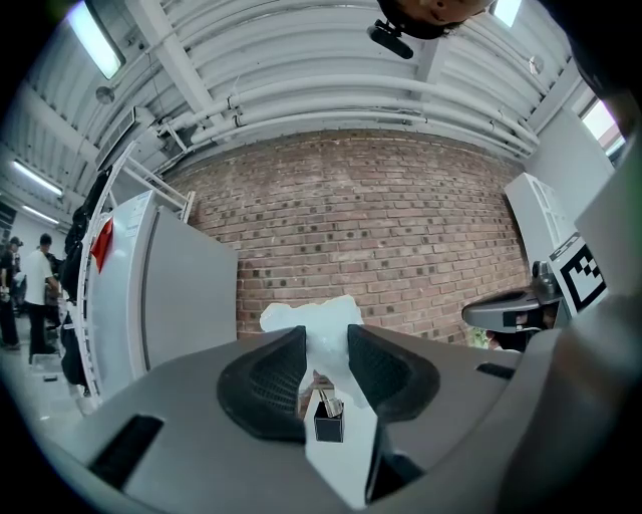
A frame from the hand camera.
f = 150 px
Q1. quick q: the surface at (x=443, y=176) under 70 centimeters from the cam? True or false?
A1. False

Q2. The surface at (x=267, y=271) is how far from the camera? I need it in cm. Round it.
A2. 81 centimeters

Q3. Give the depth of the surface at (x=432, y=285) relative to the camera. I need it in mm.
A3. 731 millimeters

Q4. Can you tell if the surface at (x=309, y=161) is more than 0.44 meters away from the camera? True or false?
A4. True

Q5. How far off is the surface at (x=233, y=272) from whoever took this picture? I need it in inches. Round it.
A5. 28 inches

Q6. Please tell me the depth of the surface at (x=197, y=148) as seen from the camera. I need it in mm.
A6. 929 millimeters

